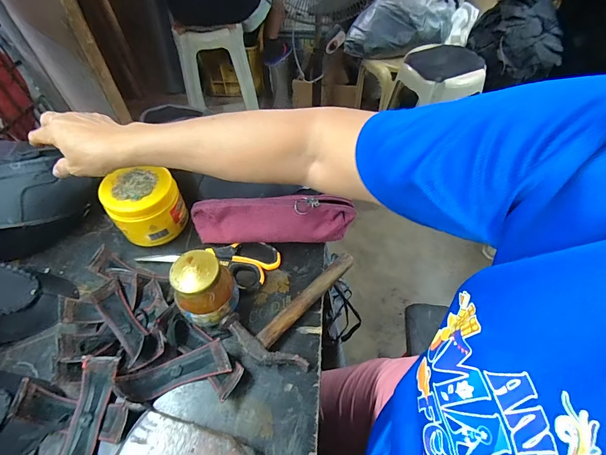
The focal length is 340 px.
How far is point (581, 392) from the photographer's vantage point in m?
0.17

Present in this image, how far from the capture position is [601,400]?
0.16 m

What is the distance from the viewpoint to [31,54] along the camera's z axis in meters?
1.64

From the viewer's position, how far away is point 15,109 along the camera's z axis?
163.3 cm

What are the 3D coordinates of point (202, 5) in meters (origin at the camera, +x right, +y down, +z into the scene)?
(-0.528, -1.166, 1.766)

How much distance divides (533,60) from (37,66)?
2253mm

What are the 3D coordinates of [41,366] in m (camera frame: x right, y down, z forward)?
(-0.311, 0.164, 0.398)

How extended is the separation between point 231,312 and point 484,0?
1.93 m

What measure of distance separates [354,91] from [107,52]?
134.1 cm

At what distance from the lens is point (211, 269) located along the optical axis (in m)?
0.37

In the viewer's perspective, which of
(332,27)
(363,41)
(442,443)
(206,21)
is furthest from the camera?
(206,21)

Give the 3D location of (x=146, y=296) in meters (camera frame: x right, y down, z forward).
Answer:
(-0.203, 0.090, 0.436)

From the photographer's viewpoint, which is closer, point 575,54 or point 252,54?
point 575,54

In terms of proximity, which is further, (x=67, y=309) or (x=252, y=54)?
(x=252, y=54)

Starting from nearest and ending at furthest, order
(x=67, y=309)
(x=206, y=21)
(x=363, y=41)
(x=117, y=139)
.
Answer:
(x=117, y=139)
(x=67, y=309)
(x=363, y=41)
(x=206, y=21)

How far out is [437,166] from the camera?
0.766 ft

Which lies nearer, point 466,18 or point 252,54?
point 466,18

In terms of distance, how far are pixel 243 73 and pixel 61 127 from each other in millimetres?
1340

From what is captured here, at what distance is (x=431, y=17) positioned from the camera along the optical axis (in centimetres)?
126.0

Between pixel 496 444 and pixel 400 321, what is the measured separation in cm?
102.0

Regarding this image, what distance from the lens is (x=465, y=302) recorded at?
0.24m

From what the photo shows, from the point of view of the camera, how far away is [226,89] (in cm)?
204.6

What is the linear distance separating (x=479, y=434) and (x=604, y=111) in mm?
198
